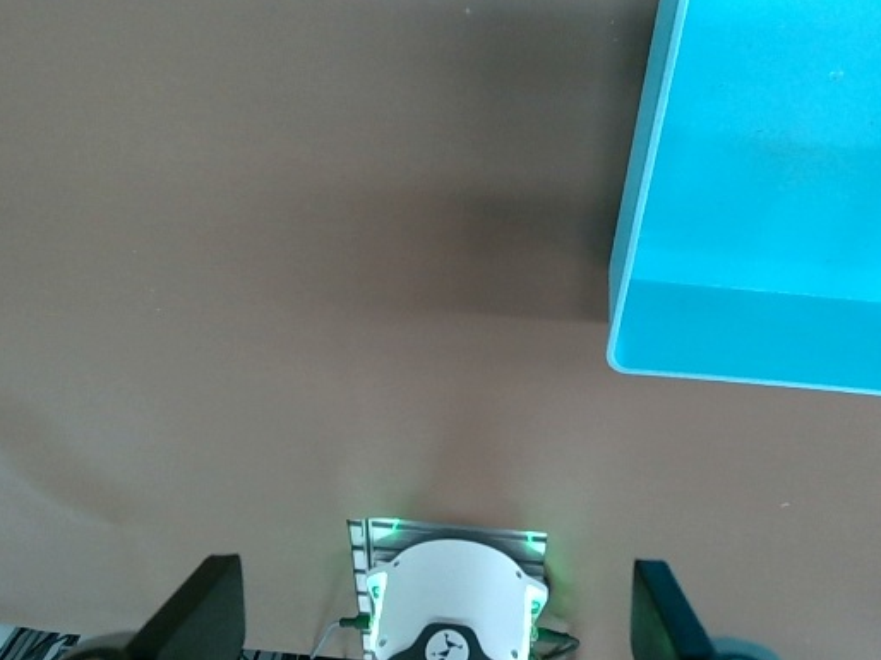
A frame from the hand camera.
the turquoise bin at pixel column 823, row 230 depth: 0.45 m
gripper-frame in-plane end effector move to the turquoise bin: 0.24 m right / 0.10 m up
